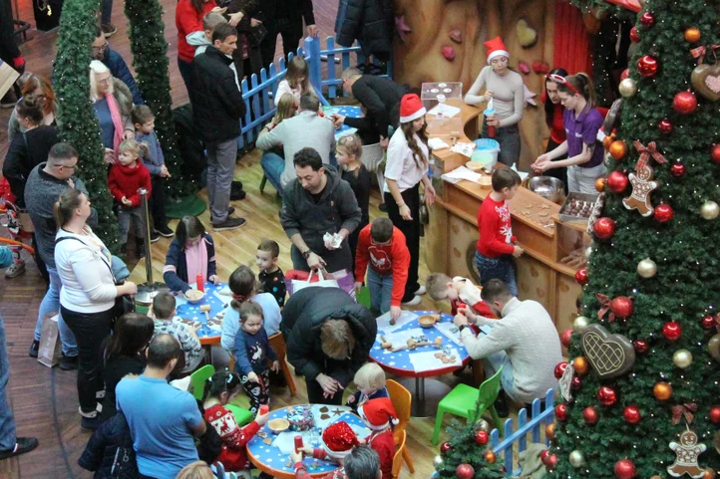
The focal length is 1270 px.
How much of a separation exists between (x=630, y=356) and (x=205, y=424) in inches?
103

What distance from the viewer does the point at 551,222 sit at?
8858 millimetres

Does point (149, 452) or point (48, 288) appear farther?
point (48, 288)

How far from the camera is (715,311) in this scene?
533 centimetres

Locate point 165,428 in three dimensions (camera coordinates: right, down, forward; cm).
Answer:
(-103, 100, 672)

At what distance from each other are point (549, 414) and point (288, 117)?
12.2 feet

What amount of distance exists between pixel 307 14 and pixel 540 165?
3581 millimetres

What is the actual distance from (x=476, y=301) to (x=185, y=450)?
238 cm

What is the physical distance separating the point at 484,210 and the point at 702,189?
3621 millimetres

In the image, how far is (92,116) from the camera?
9195 millimetres

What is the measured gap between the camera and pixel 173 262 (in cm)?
898

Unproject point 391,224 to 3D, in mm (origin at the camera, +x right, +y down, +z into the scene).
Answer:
(211, -101, 8586)

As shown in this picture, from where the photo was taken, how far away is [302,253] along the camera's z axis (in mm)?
8779

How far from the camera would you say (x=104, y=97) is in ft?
31.9

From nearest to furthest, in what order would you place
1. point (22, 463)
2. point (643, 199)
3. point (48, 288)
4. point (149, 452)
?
1. point (643, 199)
2. point (149, 452)
3. point (22, 463)
4. point (48, 288)

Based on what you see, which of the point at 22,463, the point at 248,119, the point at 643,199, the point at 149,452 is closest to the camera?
the point at 643,199

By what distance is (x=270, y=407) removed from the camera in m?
8.62

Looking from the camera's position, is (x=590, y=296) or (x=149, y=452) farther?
(x=149, y=452)

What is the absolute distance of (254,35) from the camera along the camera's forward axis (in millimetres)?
11700

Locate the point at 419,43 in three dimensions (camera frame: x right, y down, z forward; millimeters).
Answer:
(542, -1795, 11599)

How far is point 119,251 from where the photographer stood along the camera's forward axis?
9800 mm

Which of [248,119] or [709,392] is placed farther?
[248,119]

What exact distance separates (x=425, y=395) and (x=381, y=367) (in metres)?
0.73
